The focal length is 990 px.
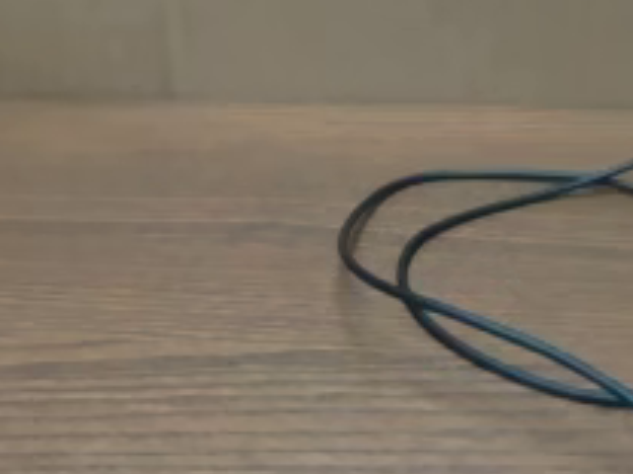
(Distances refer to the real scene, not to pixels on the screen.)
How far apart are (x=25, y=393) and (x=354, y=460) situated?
13.5 cm

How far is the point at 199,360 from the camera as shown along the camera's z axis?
41.5 cm

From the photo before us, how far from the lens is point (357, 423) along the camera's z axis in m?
0.38

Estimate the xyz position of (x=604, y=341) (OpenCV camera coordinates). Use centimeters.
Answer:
(12.0, 4.3, 41.7)

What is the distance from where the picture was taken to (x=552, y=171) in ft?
1.79

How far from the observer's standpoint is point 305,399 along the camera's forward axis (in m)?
0.39

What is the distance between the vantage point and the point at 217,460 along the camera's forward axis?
1.196ft

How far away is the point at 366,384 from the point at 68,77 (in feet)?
1.16

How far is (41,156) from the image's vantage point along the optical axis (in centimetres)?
58.0

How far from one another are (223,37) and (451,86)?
0.15 m

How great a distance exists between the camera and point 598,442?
366 mm

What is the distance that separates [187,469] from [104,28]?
0.36m

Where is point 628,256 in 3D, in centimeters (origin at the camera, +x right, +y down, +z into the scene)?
(14.8, 0.9, 47.1)

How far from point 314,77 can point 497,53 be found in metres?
0.12

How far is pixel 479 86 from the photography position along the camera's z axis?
0.62 metres

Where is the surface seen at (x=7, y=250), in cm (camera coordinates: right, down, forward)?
(-15.3, 0.6, 49.3)

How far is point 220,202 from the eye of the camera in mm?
527

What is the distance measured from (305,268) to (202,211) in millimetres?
79
